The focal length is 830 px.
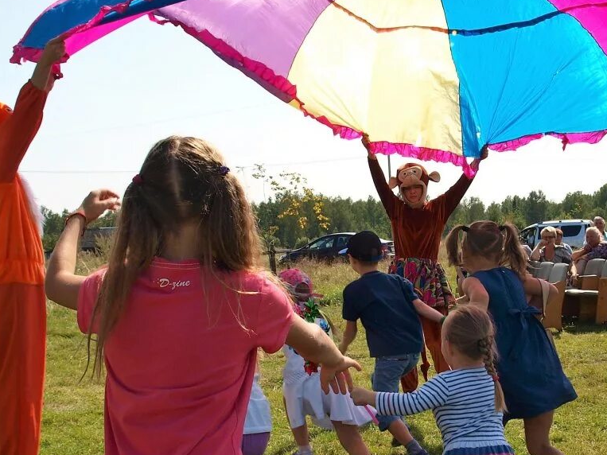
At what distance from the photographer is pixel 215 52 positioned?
5.95m

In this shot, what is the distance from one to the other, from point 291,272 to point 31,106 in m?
1.67

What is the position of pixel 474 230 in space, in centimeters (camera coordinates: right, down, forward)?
(89, 1, 425)

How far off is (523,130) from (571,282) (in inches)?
308

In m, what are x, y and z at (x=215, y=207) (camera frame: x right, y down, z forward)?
(-0.24, -0.06, 2.42)

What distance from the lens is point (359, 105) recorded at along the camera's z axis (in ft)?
21.9

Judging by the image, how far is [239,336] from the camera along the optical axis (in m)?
2.36

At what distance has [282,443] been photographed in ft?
21.2

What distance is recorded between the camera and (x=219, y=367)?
2323 millimetres

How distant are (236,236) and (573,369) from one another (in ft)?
24.0

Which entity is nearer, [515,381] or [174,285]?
[174,285]

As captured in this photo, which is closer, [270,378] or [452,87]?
[452,87]

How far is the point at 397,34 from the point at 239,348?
4.57 m

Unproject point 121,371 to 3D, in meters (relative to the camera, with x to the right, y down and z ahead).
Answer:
(-0.49, 0.40, 2.34)

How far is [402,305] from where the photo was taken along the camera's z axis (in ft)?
17.3

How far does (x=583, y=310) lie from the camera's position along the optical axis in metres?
12.9

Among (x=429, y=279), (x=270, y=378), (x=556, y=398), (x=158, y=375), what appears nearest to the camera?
(x=158, y=375)

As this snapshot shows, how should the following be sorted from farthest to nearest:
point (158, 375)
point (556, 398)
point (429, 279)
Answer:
point (429, 279) > point (556, 398) > point (158, 375)

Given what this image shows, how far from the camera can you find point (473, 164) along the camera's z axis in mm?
6543

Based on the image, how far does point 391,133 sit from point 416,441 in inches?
96.8

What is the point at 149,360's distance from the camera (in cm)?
230

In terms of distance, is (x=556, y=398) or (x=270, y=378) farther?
(x=270, y=378)

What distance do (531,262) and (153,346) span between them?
12.0 meters
